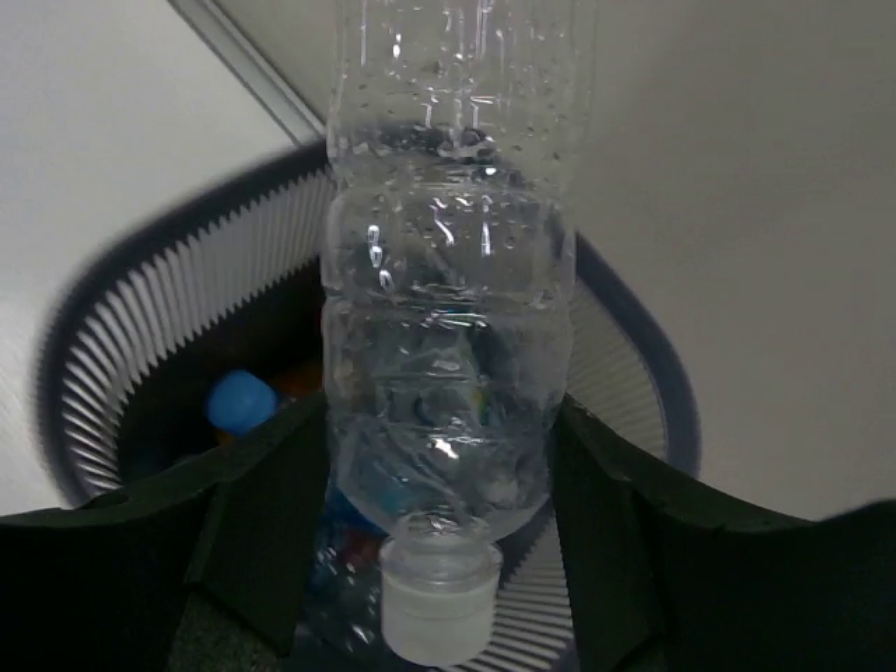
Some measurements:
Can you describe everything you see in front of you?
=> A clear plastic bottle with a white cap is held upside down between two dark gripper fingers. Behind it is a round bin with slatted sides and a dark rim, containing a jumble of items, including something with a blue cap. The surfaces around the bin are plain and pale or greyish.
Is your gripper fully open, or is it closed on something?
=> It is closed on something, with its two fingers pressed against either side of it.
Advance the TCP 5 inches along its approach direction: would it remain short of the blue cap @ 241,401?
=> no
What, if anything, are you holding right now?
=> I'm holding a clear plastic bottle with a white cap, upside down.
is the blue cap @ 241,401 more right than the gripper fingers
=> no
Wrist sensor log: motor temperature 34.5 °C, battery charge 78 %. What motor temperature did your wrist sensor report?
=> 34.5 °C
